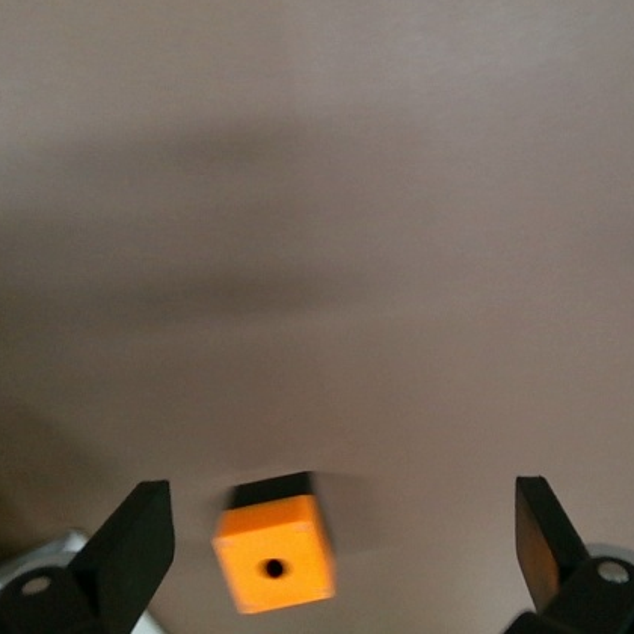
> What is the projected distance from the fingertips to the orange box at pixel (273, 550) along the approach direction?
27.1 centimeters.
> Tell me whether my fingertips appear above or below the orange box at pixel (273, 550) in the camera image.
Above.
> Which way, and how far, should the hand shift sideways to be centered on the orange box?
7.2 centimeters left.
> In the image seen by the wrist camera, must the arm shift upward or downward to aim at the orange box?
Down.
